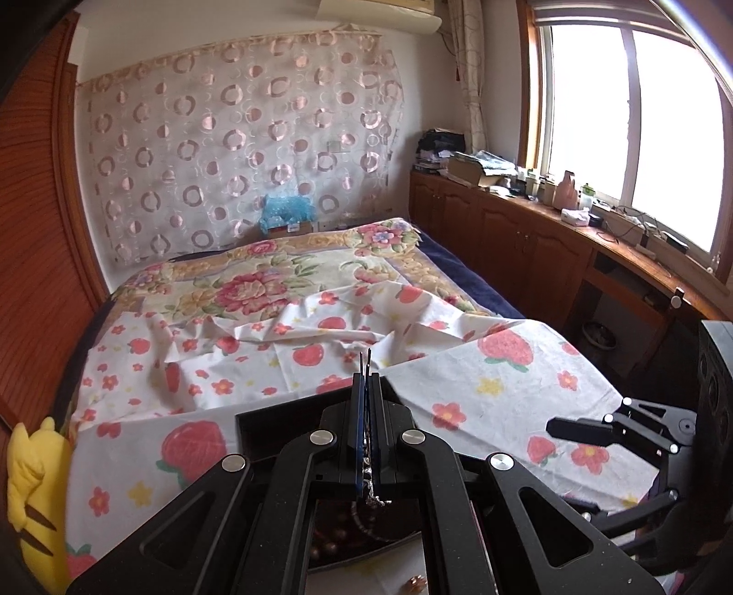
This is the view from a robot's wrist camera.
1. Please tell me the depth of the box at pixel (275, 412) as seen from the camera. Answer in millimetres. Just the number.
200
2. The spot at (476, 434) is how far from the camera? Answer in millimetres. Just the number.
238
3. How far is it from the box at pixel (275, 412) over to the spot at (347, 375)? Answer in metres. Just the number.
0.434
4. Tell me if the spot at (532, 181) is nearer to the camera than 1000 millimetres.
No.
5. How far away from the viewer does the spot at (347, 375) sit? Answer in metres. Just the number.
0.628
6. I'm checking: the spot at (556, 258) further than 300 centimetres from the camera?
No.
